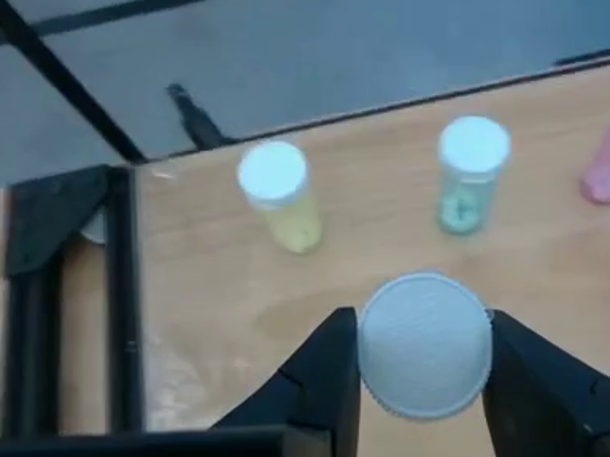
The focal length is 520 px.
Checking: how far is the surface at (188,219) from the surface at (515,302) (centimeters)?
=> Approximately 16.6 centimetres.
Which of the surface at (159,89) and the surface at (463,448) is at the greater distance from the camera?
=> The surface at (159,89).
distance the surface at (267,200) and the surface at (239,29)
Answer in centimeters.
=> Approximately 148.2 centimetres.
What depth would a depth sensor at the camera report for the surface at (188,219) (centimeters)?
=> Approximately 27.2 centimetres.
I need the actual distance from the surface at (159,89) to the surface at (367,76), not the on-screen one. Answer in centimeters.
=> Approximately 57.6 centimetres.
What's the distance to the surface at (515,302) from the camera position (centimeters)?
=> Approximately 22.4 centimetres.
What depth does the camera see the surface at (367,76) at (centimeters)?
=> Approximately 140.9 centimetres.
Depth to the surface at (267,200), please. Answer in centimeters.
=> Approximately 20.1 centimetres.
